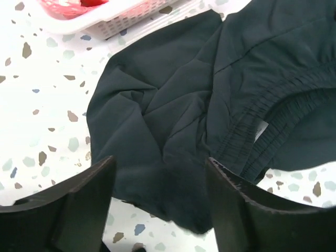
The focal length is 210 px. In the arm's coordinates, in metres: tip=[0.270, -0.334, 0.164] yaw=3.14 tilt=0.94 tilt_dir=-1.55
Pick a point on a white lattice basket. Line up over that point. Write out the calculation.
White lattice basket: pixel (126, 18)
Spot straight below the gripper: (165, 156)
Offset right in the picture ≈ -0.050 m
Offset up in the picture ≈ 0.175 m
Picture right, in the arm's axes = (cos(yaw), sin(yaw)) = (cos(3.14), sin(3.14)) = (-1.000, 0.002)
Picture up, in the arm's axes = (-sin(yaw), cos(yaw)) = (-0.002, -1.000)
Move = offset right · picture right + offset up · picture up = -0.050 · (-1.000, 0.002) + 0.175 · (-0.002, -1.000) = (0.050, -0.175) m
Goal = tip + move = (0.270, -0.334) + (0.050, -0.175) = (0.320, -0.509) m
Distance to move = √(0.050² + (-0.175)²) = 0.182 m
Already lined up (within 0.02 m)? 0.182 ≥ 0.02, so no
